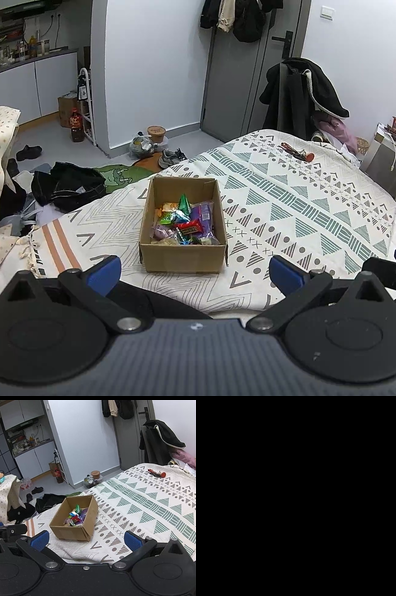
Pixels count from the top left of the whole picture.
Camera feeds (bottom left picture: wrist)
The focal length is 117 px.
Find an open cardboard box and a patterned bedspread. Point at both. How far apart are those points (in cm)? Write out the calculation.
Open cardboard box: pixel (72, 533), depth ≈ 43.6 cm
Patterned bedspread: pixel (153, 506), depth ≈ 49.7 cm
Gap across the image ≈ 39.2 cm
Depth gap = 49.7 − 43.6 = 6.1 cm
Total distance = √(gap across the image² + depth gap²) = √(39.2² + 6.1²) = 39.7 cm
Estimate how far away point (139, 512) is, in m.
0.496
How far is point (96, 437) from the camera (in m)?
1.521
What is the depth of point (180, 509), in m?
0.415
